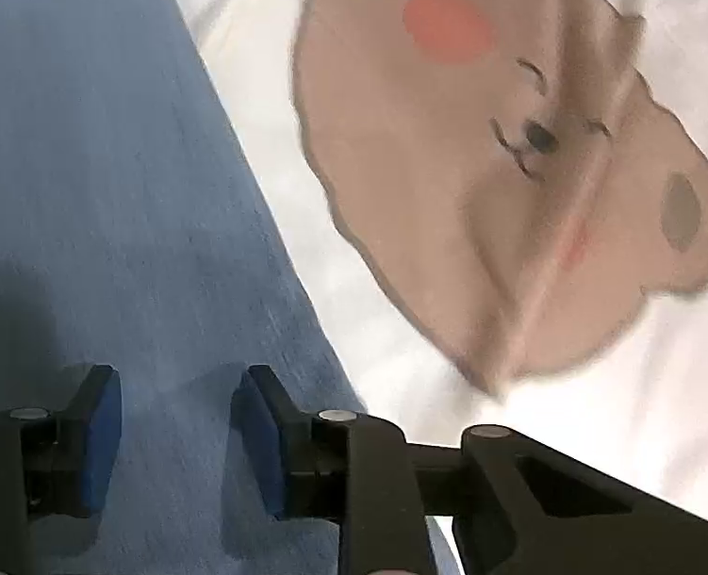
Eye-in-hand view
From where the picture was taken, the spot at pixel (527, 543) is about 0.070 m away.
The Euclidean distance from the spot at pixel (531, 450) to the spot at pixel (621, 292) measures 0.166 m.
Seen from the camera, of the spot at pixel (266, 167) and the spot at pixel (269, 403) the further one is the spot at pixel (266, 167).
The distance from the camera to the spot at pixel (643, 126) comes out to 0.277 m.
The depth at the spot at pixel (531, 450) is 0.093 m.
